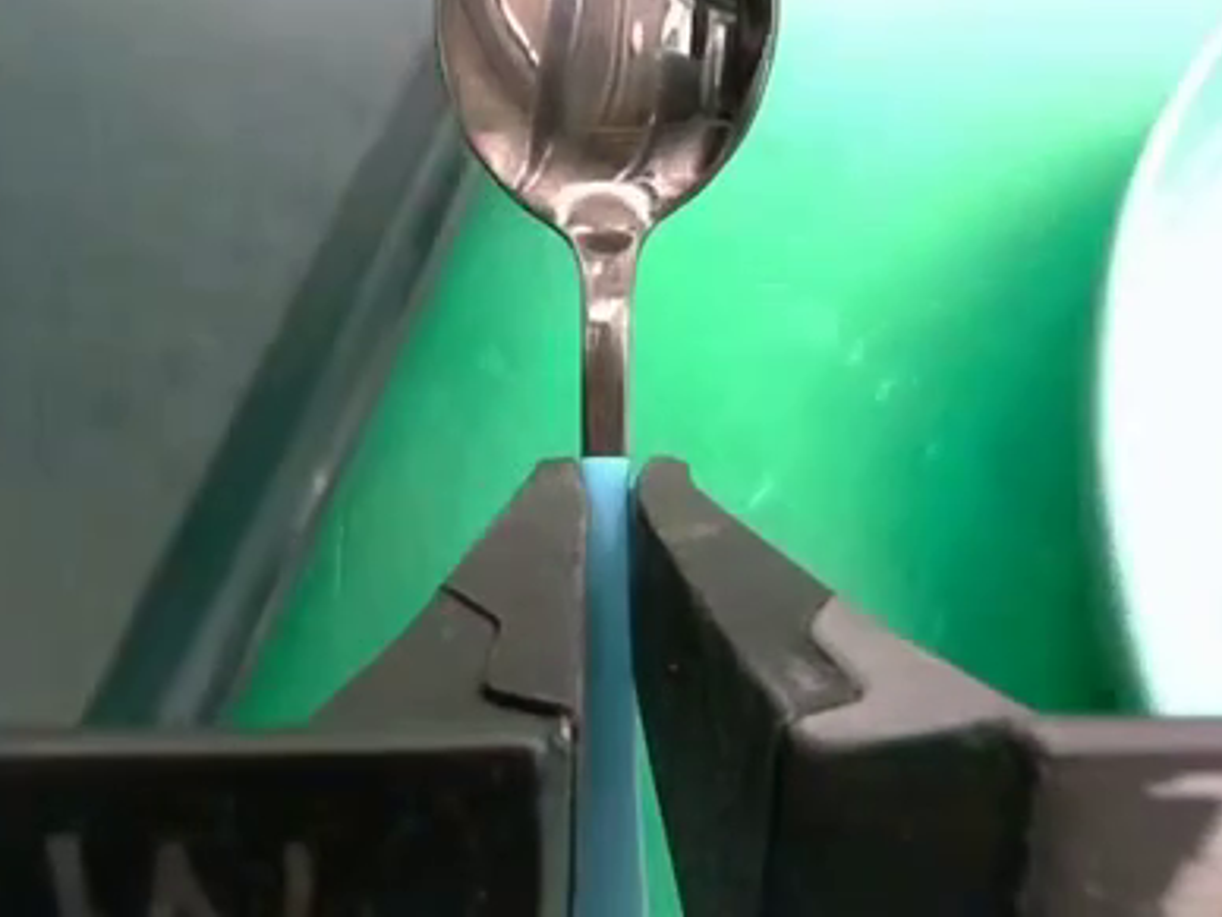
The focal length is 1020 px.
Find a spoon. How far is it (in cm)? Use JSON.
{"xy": [603, 1], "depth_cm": 11.4}
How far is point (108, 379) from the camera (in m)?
0.177
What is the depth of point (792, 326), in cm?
18.8
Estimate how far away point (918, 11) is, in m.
0.213
